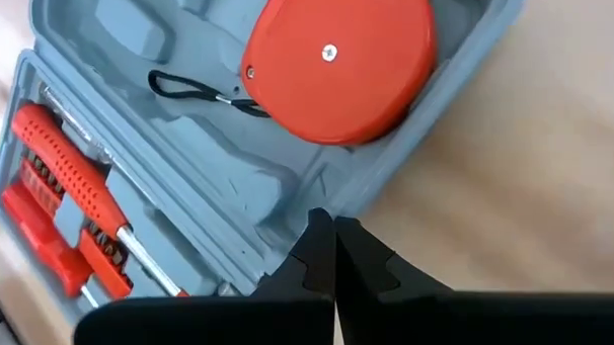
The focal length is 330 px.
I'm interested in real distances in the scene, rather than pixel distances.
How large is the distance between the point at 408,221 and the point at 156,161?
11.0cm

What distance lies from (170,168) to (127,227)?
1.72 inches

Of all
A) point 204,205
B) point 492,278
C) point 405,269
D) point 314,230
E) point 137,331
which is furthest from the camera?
point 204,205

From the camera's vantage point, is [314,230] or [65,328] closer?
[314,230]

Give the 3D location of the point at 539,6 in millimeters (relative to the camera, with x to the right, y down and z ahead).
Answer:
(71, -51, 100)

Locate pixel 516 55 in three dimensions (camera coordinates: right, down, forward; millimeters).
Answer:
(66, -37, 104)

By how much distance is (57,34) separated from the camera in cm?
17.0

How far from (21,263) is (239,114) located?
0.834 ft

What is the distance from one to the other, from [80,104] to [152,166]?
0.173 feet

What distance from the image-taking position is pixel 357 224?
9.5cm

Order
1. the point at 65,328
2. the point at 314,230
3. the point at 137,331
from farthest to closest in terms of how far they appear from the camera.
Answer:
the point at 65,328 > the point at 314,230 > the point at 137,331

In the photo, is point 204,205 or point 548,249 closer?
point 548,249

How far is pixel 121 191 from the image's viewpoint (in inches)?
6.19

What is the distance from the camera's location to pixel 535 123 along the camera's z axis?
0.10 m

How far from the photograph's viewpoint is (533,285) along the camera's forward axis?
10.8 centimetres

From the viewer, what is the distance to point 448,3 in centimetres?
11.0

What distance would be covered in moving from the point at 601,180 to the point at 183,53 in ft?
0.57

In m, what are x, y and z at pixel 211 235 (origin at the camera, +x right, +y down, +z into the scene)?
(-0.040, 0.026, 0.137)

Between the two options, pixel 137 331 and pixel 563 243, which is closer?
pixel 137 331

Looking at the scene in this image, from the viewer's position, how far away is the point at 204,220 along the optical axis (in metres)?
0.14

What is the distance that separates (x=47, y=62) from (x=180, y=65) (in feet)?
0.24

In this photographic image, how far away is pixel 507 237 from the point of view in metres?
0.11

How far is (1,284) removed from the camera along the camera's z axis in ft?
0.94
